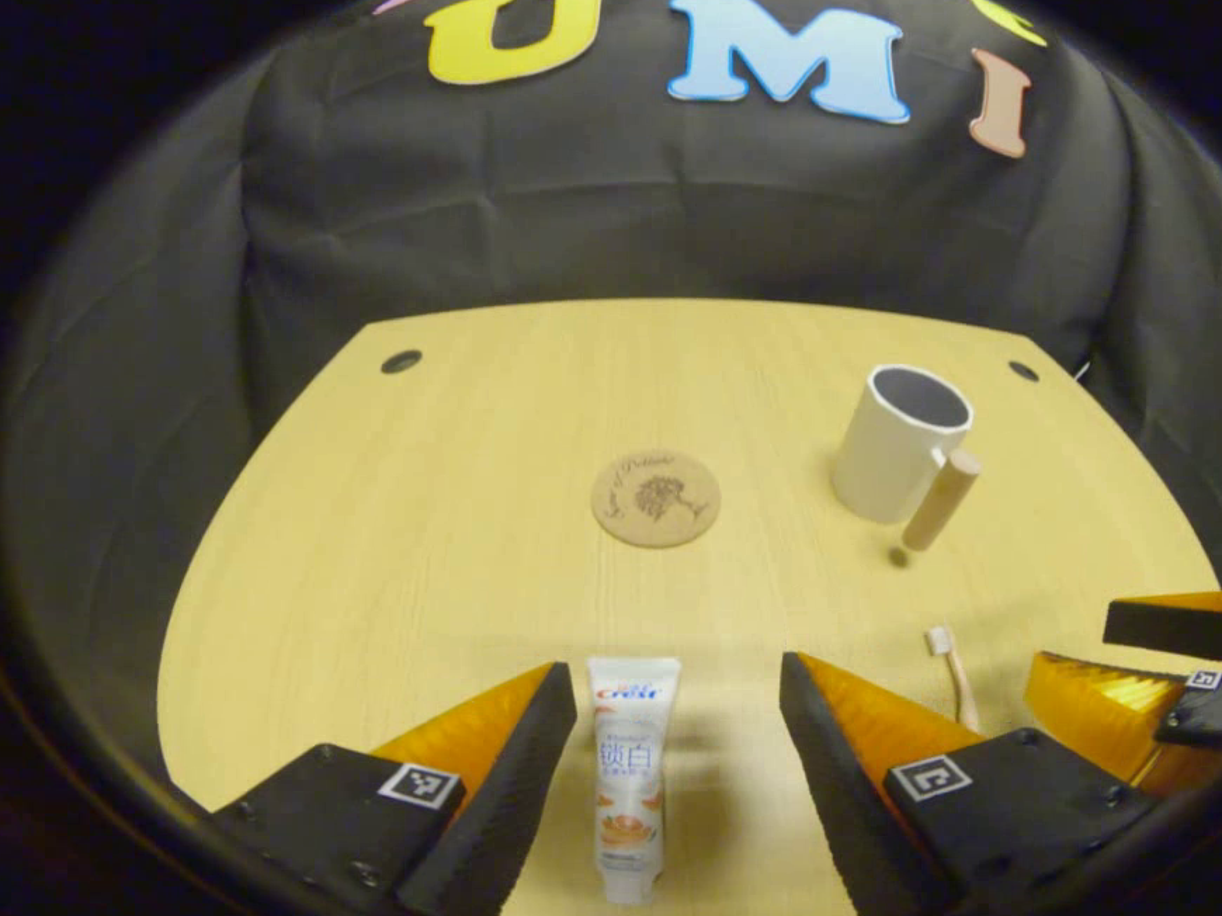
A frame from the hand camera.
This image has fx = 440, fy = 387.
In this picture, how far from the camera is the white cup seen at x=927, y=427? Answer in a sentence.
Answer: From where the picture was taken, the white cup seen at x=927, y=427 is about 9.7 inches away.
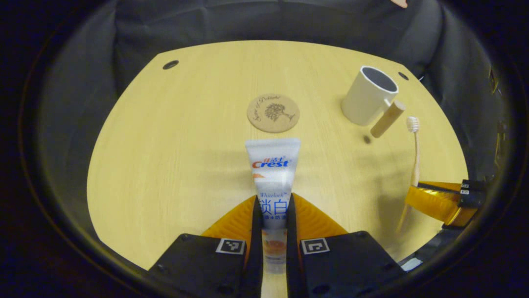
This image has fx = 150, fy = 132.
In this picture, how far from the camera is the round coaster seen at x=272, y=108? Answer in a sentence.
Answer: From where the picture was taken, the round coaster seen at x=272, y=108 is about 11.4 inches away.
